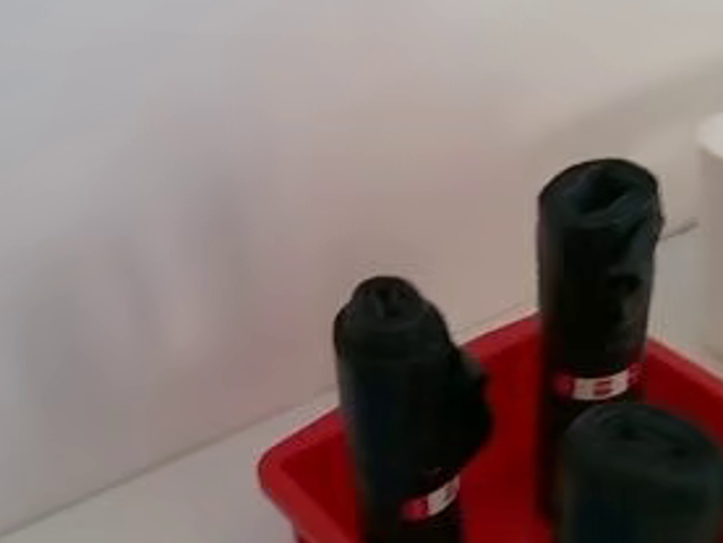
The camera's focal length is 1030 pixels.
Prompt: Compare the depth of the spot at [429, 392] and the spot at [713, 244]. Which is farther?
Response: The spot at [713, 244]

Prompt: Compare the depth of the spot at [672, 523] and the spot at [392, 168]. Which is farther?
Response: The spot at [392, 168]

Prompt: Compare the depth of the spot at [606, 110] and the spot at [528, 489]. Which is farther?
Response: The spot at [606, 110]

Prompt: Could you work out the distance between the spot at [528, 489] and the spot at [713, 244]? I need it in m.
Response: 0.151 meters

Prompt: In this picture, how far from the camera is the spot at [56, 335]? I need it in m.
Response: 0.442 meters

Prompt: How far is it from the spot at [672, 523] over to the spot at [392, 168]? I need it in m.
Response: 0.290 meters

